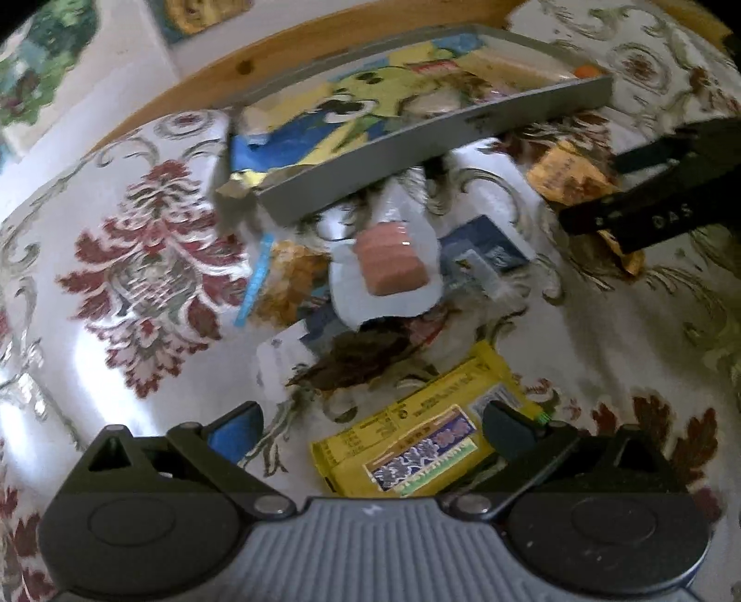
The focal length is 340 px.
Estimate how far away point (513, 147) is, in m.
0.233
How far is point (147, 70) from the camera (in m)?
0.302
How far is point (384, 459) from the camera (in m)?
0.148
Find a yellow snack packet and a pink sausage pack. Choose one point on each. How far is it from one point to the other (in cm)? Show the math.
Yellow snack packet: at (417, 440), depth ≈ 15.1 cm
Pink sausage pack: at (392, 264), depth ≈ 17.8 cm
Offset across the image ≈ 8.5 cm
Depth offset = 17.8 - 15.1 = 2.7 cm
Distance = √(offset across the image² + depth offset²) = √(8.5² + 2.7²) = 8.9 cm
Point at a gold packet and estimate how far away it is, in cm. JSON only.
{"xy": [563, 176], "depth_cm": 20.7}
